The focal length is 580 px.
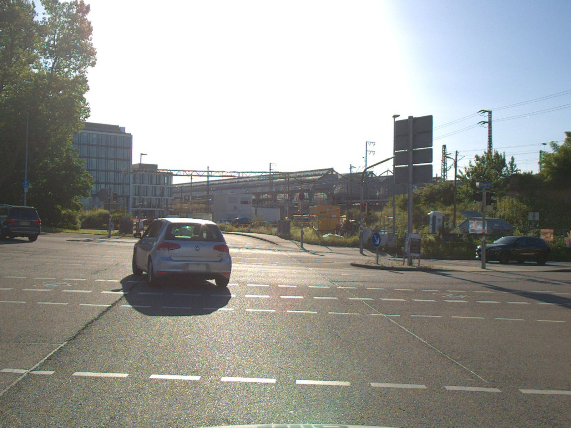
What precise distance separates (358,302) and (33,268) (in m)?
9.21

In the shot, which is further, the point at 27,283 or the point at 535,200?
the point at 535,200

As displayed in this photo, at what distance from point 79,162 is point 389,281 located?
152ft

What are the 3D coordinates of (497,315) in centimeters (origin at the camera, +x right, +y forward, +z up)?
(361, 991, -165)

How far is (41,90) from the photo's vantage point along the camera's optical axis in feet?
154

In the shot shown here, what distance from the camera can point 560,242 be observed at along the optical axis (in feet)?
134

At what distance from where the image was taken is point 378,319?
9.13 meters

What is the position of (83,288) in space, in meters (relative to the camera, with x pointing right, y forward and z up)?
(-4.11, 11.66, -1.44)

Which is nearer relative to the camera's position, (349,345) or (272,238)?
(349,345)

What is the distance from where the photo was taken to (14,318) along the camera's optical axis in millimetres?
8049

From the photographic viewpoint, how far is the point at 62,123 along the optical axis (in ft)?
163

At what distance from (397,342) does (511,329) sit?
7.74 feet

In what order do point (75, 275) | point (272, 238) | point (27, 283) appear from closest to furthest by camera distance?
1. point (27, 283)
2. point (75, 275)
3. point (272, 238)

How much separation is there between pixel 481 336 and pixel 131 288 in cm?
710

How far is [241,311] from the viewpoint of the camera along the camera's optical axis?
9.45 metres

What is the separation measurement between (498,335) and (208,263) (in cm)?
575

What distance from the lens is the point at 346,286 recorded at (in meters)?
13.7

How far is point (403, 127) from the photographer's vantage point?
24.2 metres

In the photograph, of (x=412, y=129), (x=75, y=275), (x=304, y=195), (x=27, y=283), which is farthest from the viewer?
(x=304, y=195)

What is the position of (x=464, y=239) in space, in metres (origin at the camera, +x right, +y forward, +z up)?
(11.95, 38.87, -1.65)

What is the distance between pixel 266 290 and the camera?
1240 centimetres

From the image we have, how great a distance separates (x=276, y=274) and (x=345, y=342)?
916 cm

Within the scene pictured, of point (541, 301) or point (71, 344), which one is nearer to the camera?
point (71, 344)
